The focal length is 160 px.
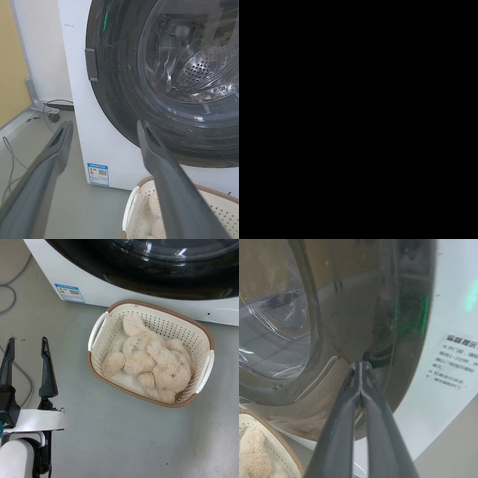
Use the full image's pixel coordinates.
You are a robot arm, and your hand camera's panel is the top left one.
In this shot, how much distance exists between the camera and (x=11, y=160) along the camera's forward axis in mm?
727

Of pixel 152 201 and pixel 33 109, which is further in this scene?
pixel 33 109

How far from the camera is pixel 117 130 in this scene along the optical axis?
0.429 metres

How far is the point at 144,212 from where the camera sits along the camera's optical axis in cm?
48.9

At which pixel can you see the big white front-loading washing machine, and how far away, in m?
(83, 139), 0.468 m

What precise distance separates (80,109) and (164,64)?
0.229m

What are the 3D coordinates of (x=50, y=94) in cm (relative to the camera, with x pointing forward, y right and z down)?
(104.6, -45.9, -16.9)

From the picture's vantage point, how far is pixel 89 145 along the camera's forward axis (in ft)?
1.570

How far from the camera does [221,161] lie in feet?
1.256

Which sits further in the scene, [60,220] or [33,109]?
[33,109]

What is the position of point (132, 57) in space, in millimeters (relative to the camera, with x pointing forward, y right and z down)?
(328, 26, -126)

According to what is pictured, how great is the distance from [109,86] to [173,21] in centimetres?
17.2

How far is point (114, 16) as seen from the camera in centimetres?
26.6

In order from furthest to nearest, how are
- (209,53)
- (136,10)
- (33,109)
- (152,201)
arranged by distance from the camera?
(33,109) > (152,201) > (209,53) > (136,10)

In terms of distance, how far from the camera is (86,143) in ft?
1.563

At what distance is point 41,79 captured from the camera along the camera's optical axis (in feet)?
3.261

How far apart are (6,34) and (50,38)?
212mm

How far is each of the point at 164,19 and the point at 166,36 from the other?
1.37 inches
